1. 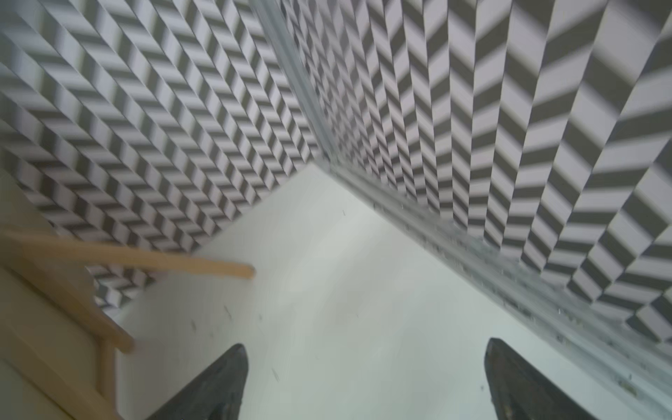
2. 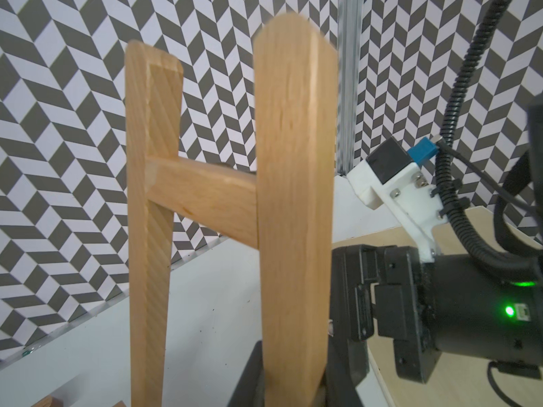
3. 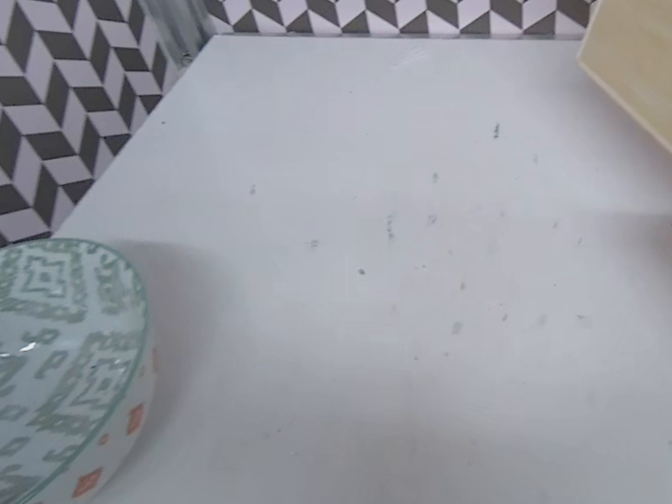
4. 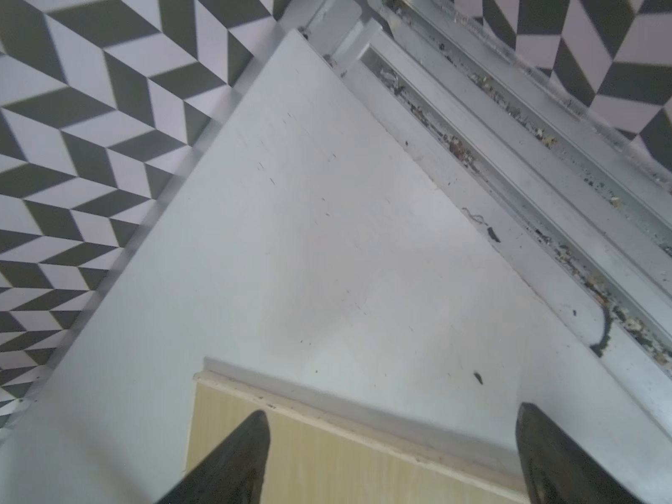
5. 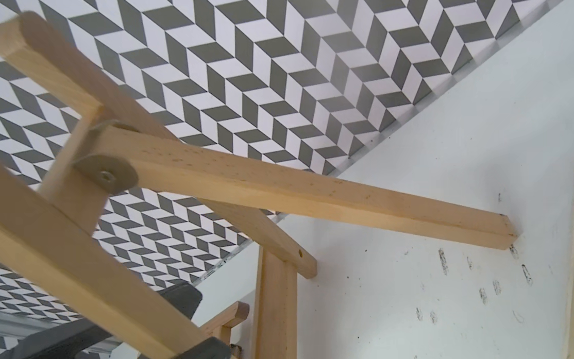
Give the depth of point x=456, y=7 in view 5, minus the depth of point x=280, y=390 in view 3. 0.045 m
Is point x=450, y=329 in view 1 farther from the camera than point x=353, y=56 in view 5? no
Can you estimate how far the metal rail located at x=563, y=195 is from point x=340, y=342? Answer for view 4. 0.118 m
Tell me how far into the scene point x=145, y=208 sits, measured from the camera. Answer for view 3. 0.364 m
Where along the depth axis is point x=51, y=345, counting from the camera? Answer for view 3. 0.291 m
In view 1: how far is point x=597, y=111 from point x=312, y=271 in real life 0.311 m
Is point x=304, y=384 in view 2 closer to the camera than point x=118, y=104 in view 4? yes
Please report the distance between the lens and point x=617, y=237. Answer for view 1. 0.186 m
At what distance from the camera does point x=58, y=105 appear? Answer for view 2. 0.268 m
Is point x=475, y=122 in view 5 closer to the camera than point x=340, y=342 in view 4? no
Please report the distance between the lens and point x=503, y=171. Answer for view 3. 0.321 m
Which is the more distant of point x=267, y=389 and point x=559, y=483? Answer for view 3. point x=267, y=389
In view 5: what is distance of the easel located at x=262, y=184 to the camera 0.171 m
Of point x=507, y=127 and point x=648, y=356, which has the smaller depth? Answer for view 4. point x=648, y=356
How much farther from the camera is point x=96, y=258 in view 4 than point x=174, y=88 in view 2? 0.150 m
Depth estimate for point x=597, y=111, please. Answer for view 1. 0.153 m
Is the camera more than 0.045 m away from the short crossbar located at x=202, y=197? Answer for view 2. yes
